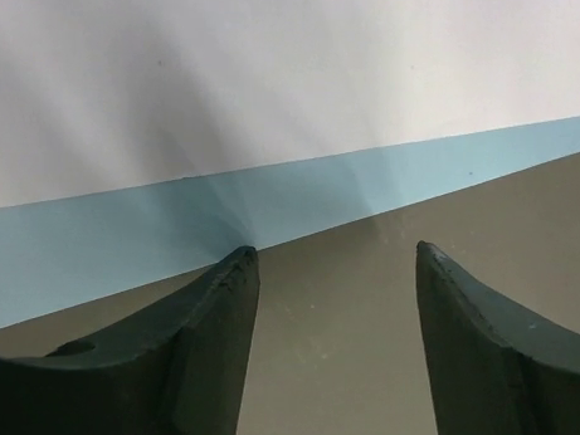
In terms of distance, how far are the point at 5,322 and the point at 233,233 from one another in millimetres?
65

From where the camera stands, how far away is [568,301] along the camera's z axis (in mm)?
215

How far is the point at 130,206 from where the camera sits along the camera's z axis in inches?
5.32

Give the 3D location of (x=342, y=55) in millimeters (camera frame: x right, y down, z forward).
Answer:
(15, -44, 132)

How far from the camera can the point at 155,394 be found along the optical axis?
0.236ft

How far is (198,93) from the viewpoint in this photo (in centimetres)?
12.6

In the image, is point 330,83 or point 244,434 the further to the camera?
point 244,434

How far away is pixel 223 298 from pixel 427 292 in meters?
0.054

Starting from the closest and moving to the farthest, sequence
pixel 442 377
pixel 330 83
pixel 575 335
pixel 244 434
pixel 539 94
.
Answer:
1. pixel 575 335
2. pixel 442 377
3. pixel 330 83
4. pixel 539 94
5. pixel 244 434

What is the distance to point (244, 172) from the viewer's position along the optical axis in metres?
0.140

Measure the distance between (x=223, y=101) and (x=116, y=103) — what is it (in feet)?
0.085

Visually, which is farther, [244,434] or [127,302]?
[244,434]

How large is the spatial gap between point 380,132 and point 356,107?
12 mm

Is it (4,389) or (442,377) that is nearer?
(4,389)

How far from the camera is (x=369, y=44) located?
133 mm

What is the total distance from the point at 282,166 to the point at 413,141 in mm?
43

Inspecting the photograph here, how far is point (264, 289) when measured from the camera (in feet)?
0.528

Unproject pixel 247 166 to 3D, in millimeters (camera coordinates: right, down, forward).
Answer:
(-12, -14, 140)

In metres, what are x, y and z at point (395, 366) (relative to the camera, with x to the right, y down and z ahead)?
(0.043, 0.060, 0.198)

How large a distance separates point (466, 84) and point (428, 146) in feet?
0.073

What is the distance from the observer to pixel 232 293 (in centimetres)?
11.7

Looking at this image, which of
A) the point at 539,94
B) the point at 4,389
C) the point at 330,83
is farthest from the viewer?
the point at 539,94

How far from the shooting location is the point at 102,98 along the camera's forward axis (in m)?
0.121
